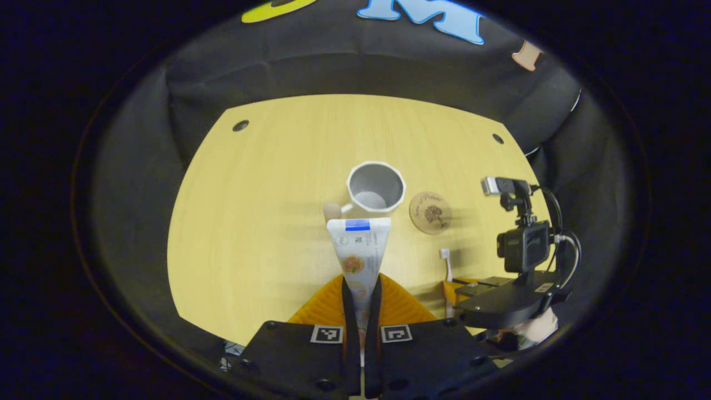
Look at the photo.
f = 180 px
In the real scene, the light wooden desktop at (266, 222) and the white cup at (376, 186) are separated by 22 cm, point to point.
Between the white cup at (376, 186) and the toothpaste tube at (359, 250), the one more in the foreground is the toothpaste tube.
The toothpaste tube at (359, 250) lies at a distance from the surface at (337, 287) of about 4 cm.
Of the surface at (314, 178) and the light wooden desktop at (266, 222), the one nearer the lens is the light wooden desktop at (266, 222).
